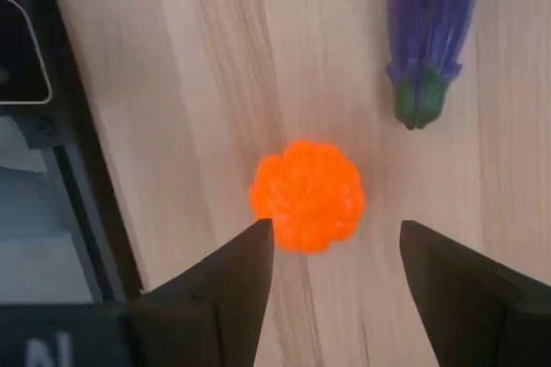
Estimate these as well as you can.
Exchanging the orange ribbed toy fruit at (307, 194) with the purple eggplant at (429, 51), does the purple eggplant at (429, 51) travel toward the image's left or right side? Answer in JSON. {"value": "left"}
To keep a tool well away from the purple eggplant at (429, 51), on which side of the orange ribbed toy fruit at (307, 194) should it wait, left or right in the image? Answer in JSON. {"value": "left"}
